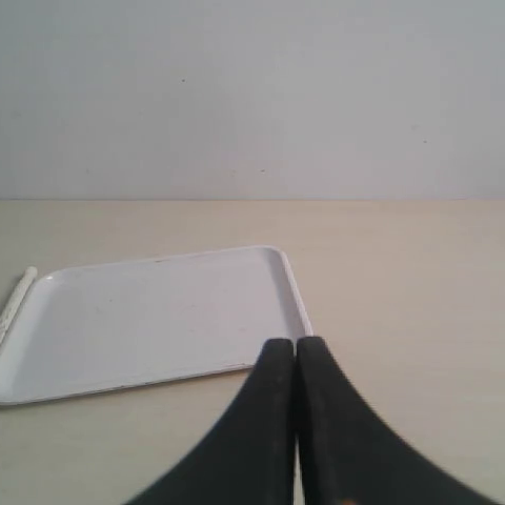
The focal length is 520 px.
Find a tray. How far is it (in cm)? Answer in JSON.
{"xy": [97, 328], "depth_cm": 46.6}
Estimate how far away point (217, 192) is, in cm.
72.2
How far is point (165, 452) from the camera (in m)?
0.350
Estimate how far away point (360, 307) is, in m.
0.482
